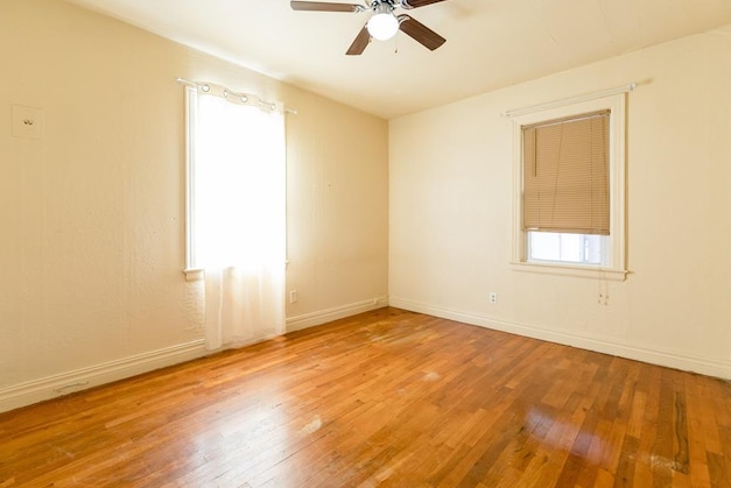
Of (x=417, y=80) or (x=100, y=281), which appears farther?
(x=417, y=80)

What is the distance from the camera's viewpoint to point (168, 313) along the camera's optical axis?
278 centimetres

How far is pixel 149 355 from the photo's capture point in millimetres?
2678

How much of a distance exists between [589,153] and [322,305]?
3.17 m

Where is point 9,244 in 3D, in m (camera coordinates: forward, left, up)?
(2.09, 2.21, 0.00)

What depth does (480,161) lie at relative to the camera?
3.85m

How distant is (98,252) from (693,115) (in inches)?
182

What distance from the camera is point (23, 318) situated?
7.07 ft

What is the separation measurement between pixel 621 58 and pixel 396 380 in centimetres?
333

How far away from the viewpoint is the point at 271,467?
161 centimetres

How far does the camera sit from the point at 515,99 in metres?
3.56

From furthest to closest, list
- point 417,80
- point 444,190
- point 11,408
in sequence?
point 444,190, point 417,80, point 11,408

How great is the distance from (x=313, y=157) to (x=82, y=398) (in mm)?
2897

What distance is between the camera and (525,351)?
312cm

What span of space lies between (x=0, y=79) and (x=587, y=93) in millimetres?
4402

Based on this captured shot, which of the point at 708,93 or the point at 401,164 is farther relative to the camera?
the point at 401,164

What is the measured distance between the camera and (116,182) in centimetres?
248

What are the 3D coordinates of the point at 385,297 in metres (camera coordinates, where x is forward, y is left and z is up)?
(4.82, -0.28, -0.77)

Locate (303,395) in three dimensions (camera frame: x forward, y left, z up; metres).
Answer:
(2.30, 0.42, -1.03)

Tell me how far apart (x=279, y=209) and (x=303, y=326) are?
1.36m

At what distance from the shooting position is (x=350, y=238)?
432cm

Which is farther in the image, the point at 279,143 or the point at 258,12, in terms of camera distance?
the point at 279,143

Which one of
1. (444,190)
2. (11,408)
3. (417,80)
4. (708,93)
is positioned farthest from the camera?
(444,190)
